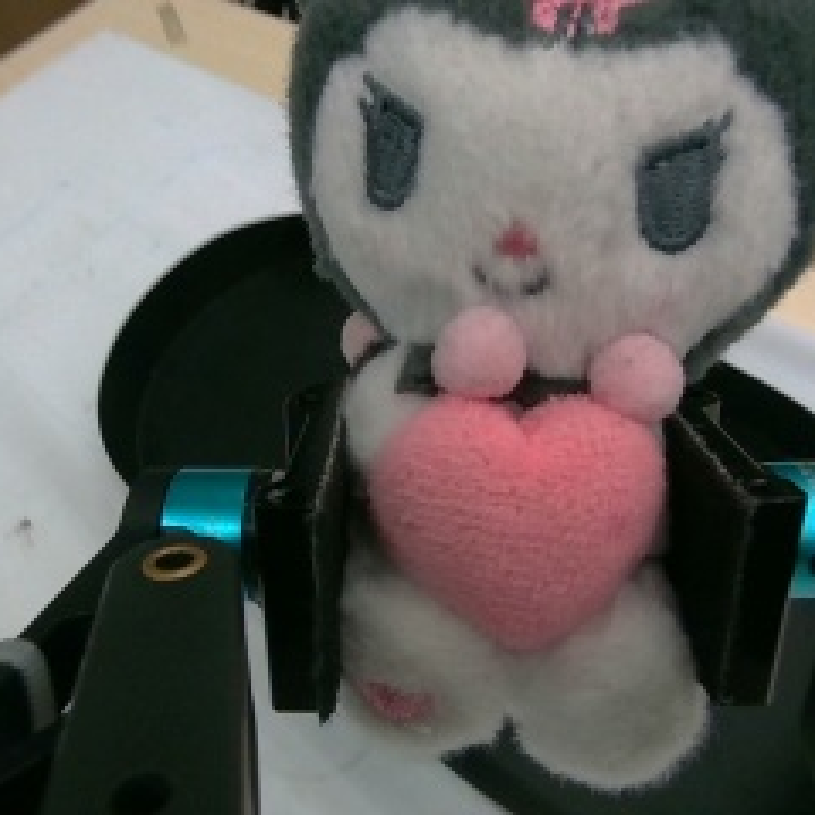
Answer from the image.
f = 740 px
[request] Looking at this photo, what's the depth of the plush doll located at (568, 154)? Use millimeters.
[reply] 69 mm
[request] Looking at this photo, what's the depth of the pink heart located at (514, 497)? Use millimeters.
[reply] 74 mm
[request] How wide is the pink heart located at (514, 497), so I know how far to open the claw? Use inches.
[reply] 1.1 in
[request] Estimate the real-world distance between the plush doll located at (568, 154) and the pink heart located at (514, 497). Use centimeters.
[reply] 3.3 cm
